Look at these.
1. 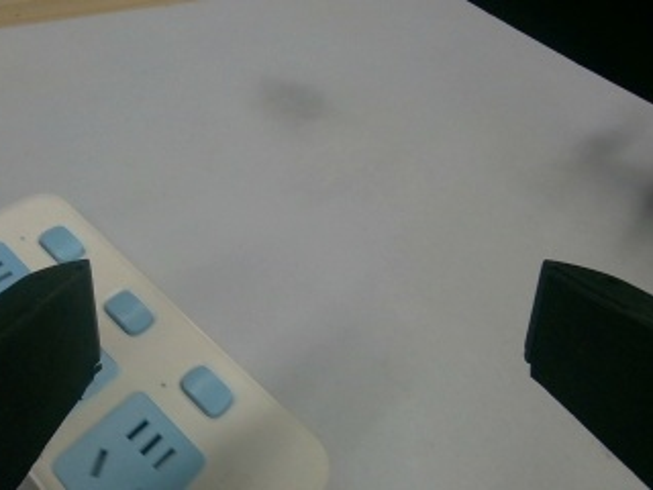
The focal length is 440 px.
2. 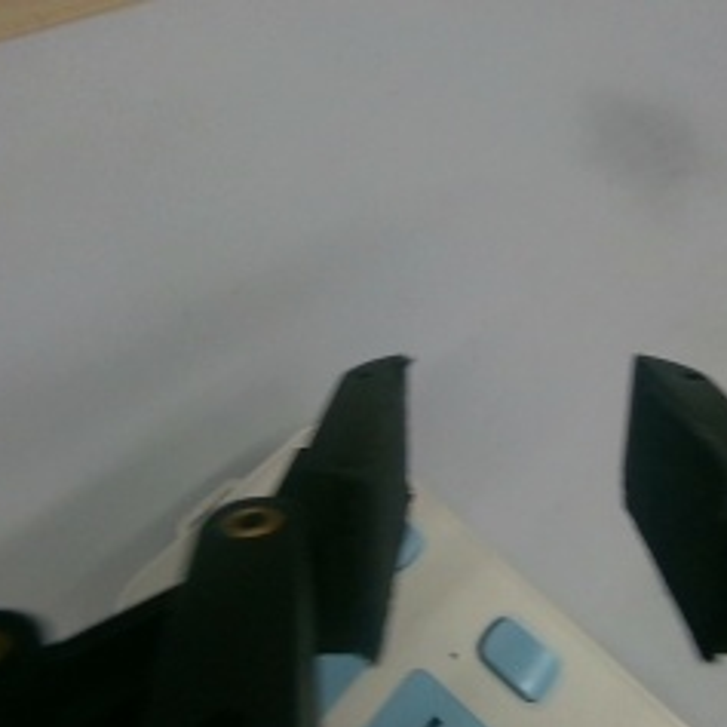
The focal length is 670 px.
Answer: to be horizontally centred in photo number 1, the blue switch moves right.
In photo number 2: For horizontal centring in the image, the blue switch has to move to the left.
